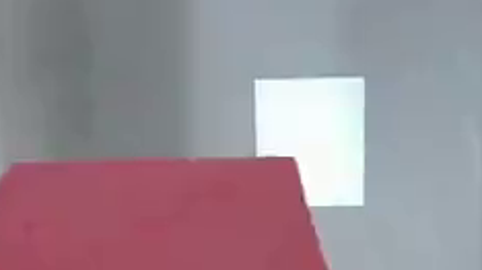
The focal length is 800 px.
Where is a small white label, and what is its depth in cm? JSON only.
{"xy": [307, 118], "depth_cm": 25.8}
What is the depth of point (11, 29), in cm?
25.6
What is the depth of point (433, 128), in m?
0.257
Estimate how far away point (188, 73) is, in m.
0.257
